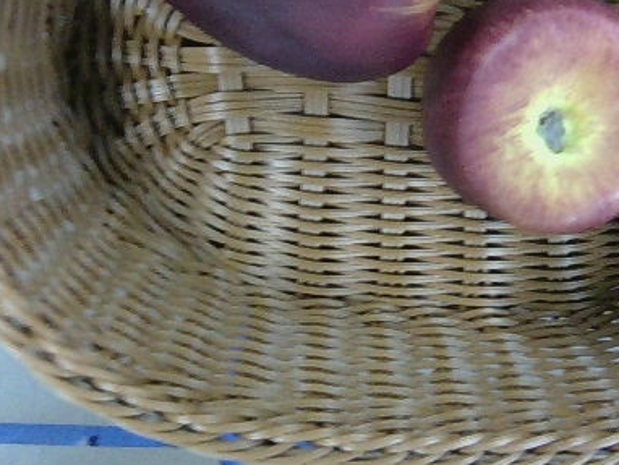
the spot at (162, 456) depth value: 325 mm
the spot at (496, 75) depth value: 212 mm
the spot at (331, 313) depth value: 287 mm
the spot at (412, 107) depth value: 270 mm
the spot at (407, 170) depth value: 276 mm
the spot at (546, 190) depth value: 223 mm
